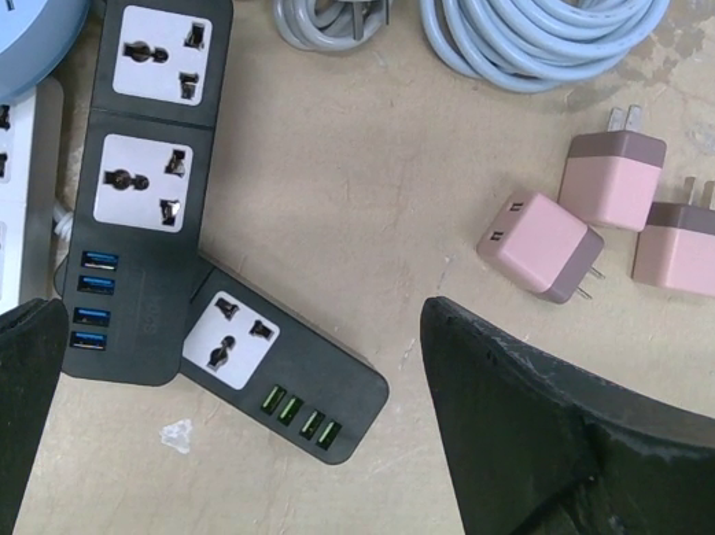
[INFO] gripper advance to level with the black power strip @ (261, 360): 1.9 inches.
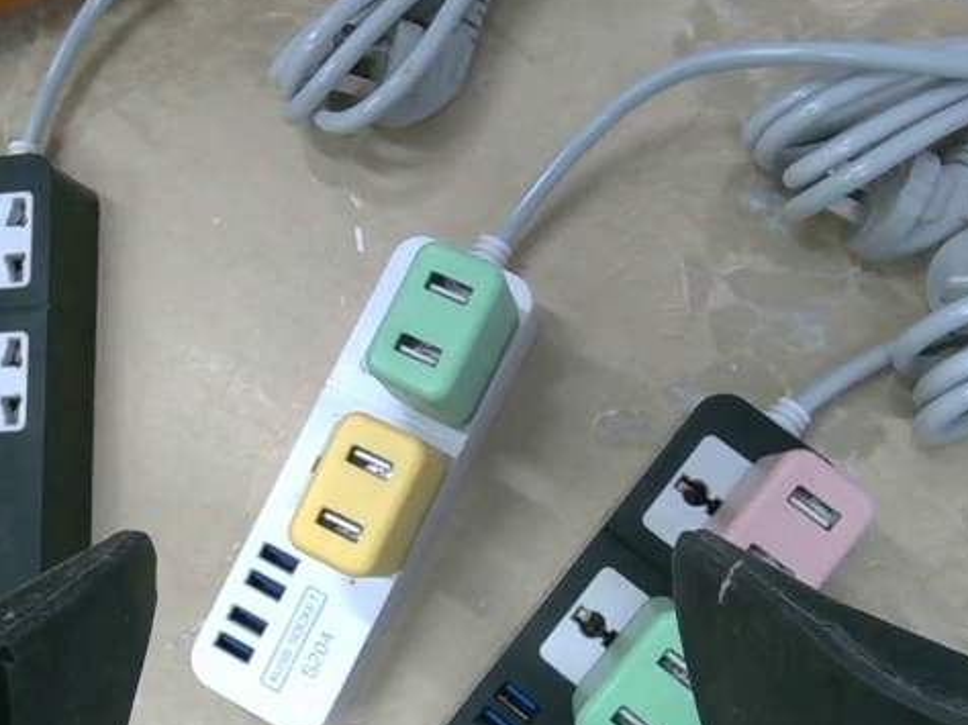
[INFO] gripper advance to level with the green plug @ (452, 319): 3.5 inches.
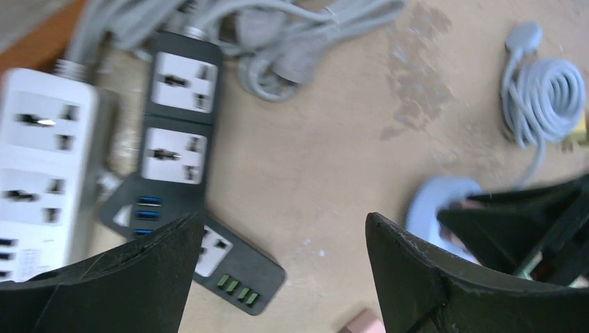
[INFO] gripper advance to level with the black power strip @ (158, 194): 1.6 inches.
